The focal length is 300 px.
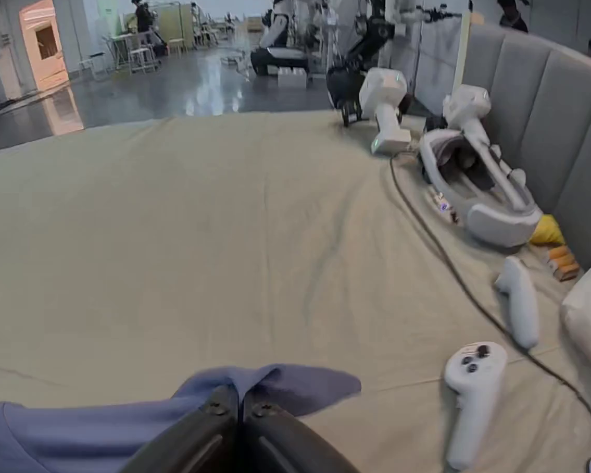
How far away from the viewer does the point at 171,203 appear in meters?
0.450

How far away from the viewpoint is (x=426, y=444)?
21.3 centimetres

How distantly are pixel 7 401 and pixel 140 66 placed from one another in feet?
19.116

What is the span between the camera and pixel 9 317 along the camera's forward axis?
24.8cm

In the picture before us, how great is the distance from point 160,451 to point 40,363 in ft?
0.987

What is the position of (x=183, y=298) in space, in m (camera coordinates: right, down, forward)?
(-0.126, 0.070, 0.313)

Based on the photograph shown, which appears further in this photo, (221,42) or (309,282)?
(221,42)

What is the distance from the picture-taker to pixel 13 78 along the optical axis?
3938mm

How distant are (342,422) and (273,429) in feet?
0.641

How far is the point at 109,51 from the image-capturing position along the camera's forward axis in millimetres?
4543

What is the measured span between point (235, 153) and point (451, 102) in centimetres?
55.8

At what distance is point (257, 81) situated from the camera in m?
3.256

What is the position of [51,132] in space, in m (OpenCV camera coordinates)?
(-2.594, -1.228, 2.358)

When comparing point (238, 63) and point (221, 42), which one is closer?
point (238, 63)

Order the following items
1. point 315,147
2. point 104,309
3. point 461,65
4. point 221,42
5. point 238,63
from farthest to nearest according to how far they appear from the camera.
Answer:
point 221,42
point 238,63
point 461,65
point 315,147
point 104,309

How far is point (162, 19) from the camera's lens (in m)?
4.739

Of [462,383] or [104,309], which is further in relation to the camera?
[104,309]

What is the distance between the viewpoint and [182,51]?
5236 millimetres

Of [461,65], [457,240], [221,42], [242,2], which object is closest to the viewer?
[457,240]

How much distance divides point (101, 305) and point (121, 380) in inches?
4.17

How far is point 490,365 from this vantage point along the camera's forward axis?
0.236m

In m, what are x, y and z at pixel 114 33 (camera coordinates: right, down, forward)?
(-3.595, -4.512, 4.558)

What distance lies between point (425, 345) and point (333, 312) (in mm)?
110
